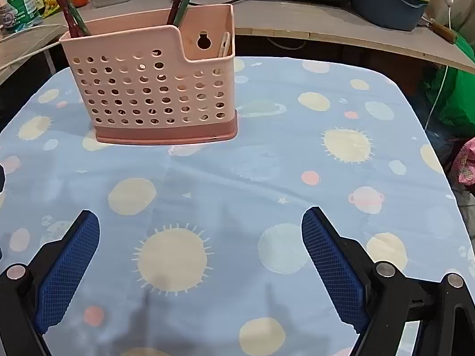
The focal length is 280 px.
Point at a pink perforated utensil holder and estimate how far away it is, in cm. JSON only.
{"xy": [153, 83], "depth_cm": 28.2}
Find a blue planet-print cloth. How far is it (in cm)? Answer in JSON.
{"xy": [201, 312], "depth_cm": 19.0}
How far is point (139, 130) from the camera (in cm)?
32.9
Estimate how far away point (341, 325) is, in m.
0.16
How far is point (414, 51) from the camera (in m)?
0.45
